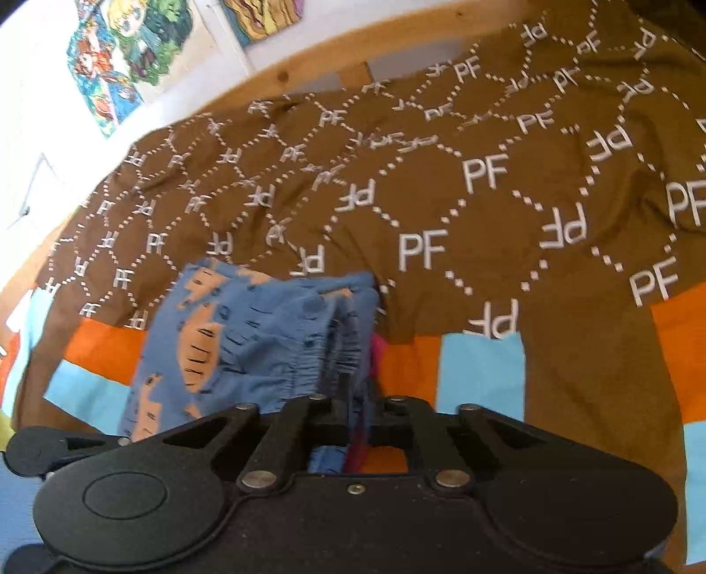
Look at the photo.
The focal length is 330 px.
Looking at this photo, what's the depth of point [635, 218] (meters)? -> about 0.138m
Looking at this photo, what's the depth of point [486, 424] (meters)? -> about 0.078m
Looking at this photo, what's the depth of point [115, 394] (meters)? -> about 0.279m
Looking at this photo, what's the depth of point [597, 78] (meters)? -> about 0.161m
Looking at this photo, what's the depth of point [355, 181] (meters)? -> about 0.266m
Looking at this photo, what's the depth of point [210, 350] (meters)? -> about 0.200m
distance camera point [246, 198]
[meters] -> about 0.355m
